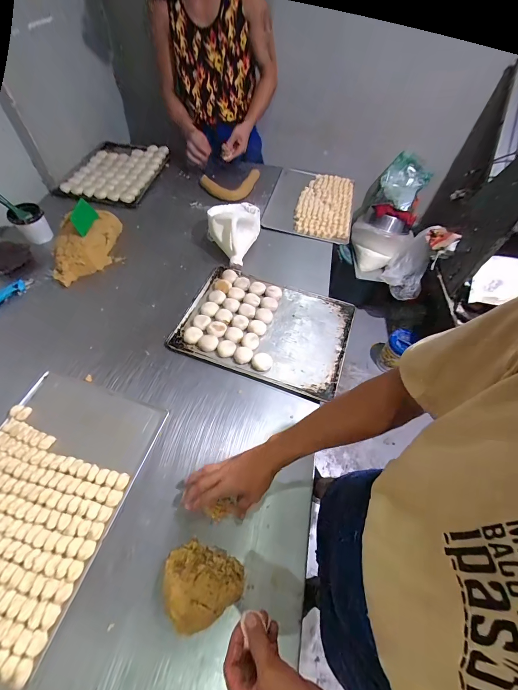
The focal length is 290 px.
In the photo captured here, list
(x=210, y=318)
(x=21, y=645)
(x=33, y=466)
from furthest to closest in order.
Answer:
(x=210, y=318) > (x=33, y=466) > (x=21, y=645)

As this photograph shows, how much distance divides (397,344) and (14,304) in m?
1.708

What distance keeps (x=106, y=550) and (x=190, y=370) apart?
40.5 centimetres

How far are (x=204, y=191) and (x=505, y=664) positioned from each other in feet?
4.944

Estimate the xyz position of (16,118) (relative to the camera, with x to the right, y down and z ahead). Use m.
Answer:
(-0.889, -0.831, 1.045)

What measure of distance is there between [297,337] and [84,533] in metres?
0.646

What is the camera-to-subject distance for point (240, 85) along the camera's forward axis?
1.215 meters

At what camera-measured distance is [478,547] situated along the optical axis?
0.813 ft

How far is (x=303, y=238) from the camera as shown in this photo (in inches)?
43.93

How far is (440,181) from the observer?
5.108 feet

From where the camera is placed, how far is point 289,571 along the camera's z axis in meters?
0.532

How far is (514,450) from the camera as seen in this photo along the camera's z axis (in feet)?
0.748

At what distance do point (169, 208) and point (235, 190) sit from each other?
15.74 inches

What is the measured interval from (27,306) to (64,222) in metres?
0.307

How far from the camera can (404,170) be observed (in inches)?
62.64

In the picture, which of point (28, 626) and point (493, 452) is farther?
point (28, 626)

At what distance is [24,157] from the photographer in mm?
1147

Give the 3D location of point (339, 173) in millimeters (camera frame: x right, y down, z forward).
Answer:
(363, -776, 1292)

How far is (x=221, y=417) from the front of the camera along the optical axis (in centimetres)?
71.5

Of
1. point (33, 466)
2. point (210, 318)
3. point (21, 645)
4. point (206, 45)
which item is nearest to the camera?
point (21, 645)

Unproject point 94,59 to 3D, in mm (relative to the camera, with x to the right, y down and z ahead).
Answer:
(-737, -1281, 1282)

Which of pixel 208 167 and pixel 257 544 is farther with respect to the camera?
pixel 208 167

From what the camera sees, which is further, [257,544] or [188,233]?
[188,233]
